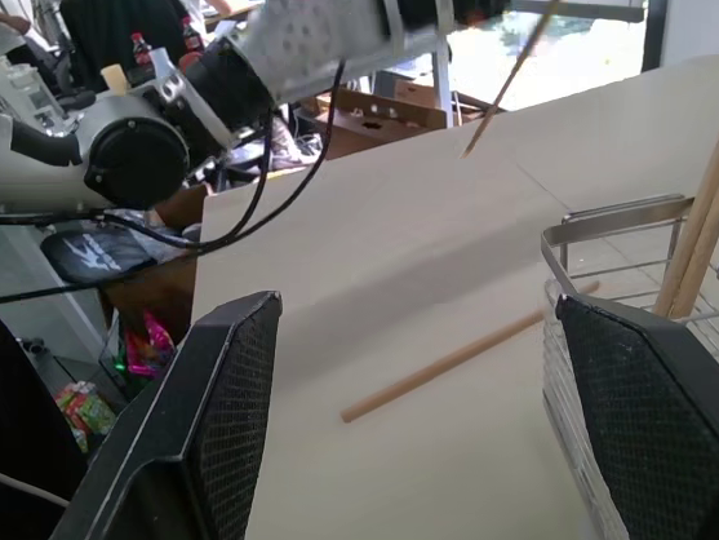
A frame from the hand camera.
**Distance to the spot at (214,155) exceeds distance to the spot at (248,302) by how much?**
0.258 meters

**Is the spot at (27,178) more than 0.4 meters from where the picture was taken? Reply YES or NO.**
NO

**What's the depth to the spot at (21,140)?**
0.315 meters

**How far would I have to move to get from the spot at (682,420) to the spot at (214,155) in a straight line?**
0.334 meters

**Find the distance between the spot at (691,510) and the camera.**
0.062 meters

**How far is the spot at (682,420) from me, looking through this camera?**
0.063 meters

